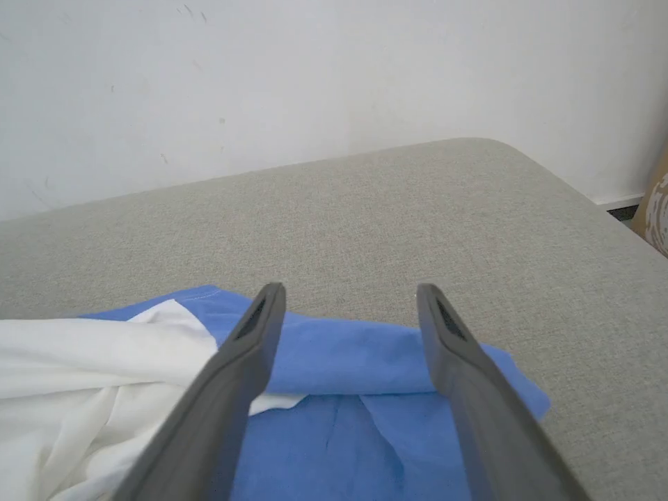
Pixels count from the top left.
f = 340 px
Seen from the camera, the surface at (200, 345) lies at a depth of 22.7 centimeters.
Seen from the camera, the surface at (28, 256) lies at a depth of 38.9 centimeters.
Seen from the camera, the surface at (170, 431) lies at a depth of 6.3 centimeters.
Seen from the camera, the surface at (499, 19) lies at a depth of 54.4 centimeters.
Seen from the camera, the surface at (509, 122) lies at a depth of 66.1 centimeters.
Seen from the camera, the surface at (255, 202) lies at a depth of 41.8 centimeters.
